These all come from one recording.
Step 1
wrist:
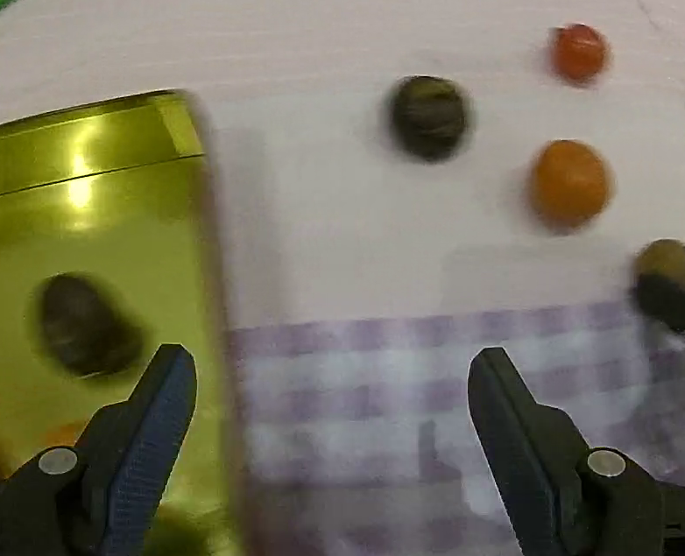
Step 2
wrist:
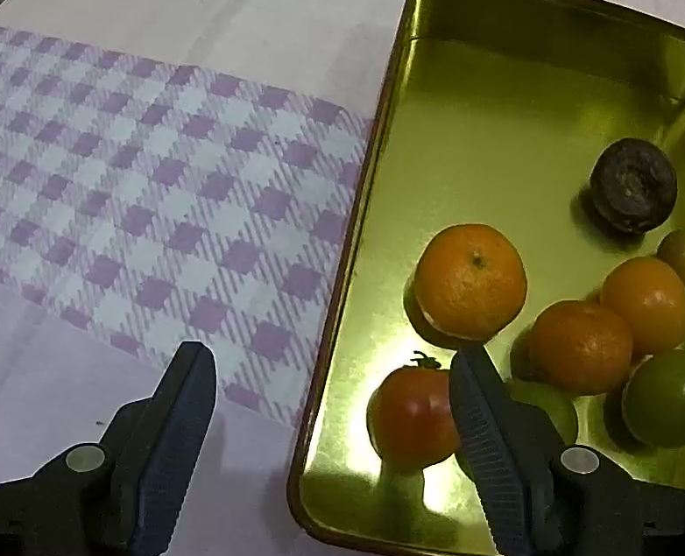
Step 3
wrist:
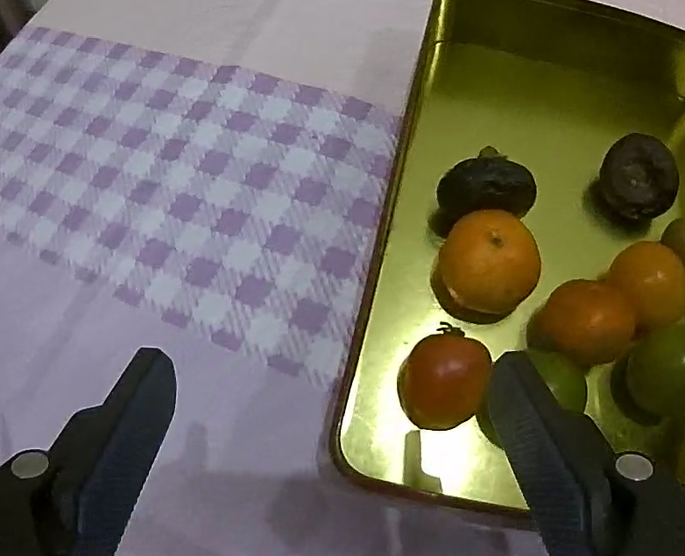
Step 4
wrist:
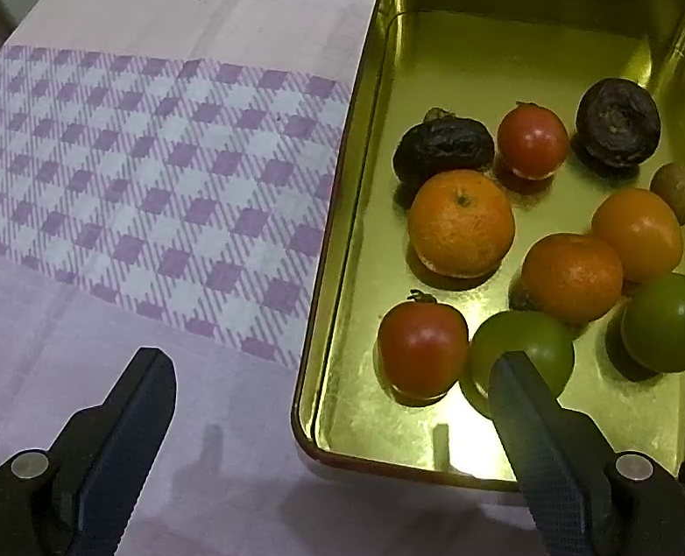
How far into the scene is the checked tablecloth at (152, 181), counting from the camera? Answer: Depth: 24.2 centimetres.
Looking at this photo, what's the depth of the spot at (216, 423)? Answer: That's 19.6 centimetres.
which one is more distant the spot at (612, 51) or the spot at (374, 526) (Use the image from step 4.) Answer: The spot at (612, 51) is further away.
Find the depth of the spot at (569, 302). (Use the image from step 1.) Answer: It's about 21.5 centimetres away.
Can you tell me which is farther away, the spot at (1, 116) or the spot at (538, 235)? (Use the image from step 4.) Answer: The farther one is the spot at (1, 116).
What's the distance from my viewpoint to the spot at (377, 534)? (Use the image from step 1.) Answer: I'd estimate 17.9 centimetres.
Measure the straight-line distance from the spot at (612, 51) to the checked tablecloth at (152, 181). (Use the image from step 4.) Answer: Straight line: 24.9 centimetres.
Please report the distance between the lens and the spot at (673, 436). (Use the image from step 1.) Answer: Roughly 19.1 centimetres.
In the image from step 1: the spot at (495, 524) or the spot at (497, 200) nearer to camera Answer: The spot at (495, 524) is closest.
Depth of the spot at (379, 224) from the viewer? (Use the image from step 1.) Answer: 22.8 centimetres.
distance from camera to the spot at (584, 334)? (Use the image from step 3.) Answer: I'd estimate 18.4 centimetres.
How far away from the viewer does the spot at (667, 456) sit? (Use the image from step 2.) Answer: About 17.8 centimetres from the camera.
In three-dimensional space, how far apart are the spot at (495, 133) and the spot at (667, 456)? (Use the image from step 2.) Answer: I get 16.1 centimetres.
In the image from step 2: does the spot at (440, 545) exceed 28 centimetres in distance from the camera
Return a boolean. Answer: false
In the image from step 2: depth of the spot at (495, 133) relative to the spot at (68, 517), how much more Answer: 16.8 centimetres farther.
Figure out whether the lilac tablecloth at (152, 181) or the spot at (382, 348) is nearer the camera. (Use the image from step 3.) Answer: Looks like the spot at (382, 348).
